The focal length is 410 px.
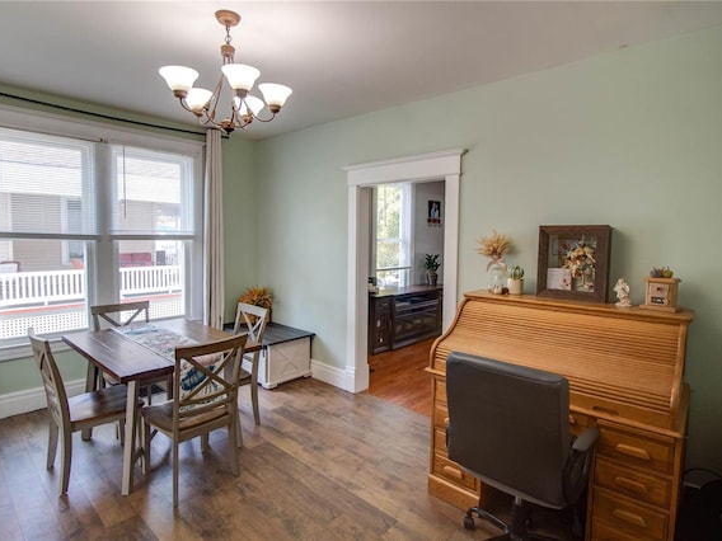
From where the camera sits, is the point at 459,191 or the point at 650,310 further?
the point at 459,191

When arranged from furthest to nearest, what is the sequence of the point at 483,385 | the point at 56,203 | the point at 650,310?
the point at 56,203 → the point at 650,310 → the point at 483,385

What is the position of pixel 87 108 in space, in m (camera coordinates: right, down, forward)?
(-2.40, -1.42, 3.50)

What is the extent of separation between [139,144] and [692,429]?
4.74m

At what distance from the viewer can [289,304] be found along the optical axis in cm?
458

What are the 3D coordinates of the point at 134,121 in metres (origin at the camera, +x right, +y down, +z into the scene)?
(-2.13, -1.40, 3.76)

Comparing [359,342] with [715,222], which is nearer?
[715,222]

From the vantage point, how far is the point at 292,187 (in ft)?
14.5

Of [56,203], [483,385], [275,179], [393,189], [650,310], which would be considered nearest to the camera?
[483,385]

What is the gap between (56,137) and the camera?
338cm

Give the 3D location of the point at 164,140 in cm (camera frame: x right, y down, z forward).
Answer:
(-195, -129, 400)

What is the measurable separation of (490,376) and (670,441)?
789mm

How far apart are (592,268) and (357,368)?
7.58 feet

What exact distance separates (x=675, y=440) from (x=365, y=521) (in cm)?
150

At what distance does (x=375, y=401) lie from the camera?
3749 mm

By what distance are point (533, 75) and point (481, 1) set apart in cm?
100

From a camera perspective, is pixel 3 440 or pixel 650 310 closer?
pixel 650 310

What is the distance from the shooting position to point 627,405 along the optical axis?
1785mm

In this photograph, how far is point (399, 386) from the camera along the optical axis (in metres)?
4.12

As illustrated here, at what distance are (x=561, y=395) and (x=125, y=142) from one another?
4038mm

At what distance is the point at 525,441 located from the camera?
165 centimetres

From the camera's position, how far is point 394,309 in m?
5.30

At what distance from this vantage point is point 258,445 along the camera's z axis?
2.92 meters
